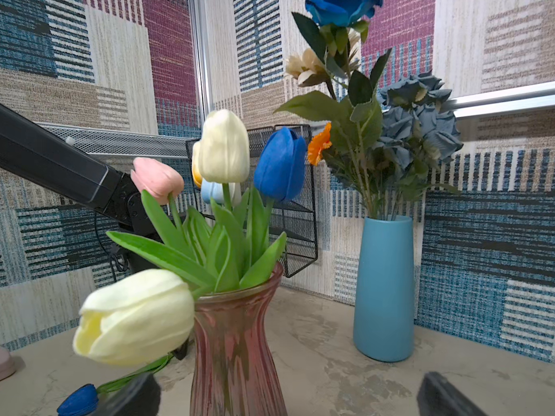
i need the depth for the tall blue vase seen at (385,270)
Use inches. Close to 16.3 inches.
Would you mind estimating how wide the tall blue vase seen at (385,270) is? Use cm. It's about 8.7 centimetres across.
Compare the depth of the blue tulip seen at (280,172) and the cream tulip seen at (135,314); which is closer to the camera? The cream tulip, by the look of it.
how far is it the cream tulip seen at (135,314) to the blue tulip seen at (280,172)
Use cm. Roughly 10.8 centimetres in a straight line.
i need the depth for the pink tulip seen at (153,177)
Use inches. About 8.8 inches from the camera.
